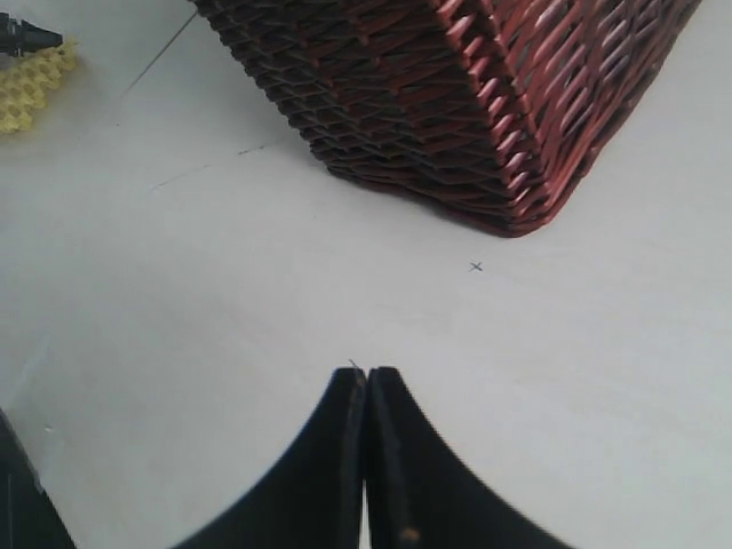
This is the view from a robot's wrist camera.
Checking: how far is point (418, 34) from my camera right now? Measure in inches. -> 10.4 inches
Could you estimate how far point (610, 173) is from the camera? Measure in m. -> 0.376 metres
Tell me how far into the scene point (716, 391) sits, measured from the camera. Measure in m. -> 0.280 metres
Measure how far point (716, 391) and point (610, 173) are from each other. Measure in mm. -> 155 millimetres
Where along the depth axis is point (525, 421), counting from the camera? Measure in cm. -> 31.5 centimetres
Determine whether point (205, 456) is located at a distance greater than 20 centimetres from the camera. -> yes
